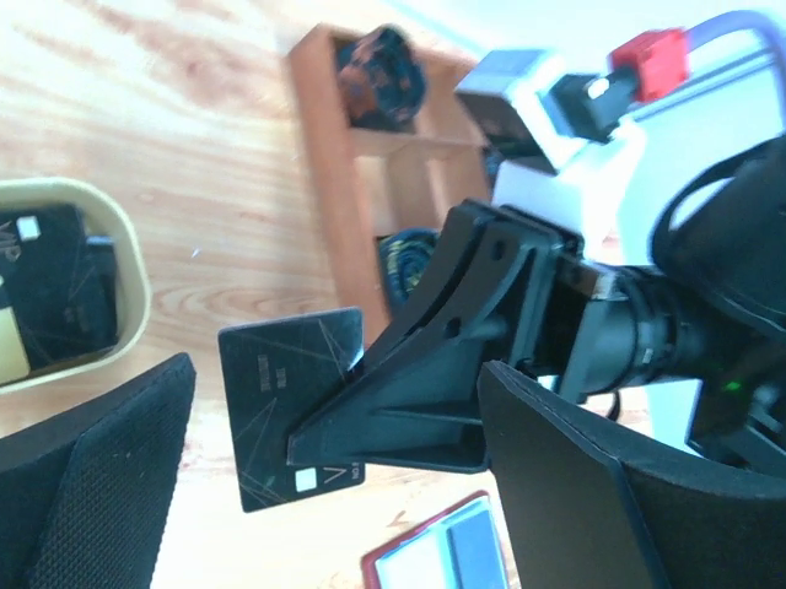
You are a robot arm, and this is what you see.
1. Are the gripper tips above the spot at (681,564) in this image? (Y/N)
Y.
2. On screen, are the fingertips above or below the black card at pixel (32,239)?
Below.
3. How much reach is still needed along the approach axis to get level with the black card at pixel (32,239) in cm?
12.2
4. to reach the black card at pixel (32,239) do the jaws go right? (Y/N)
N.
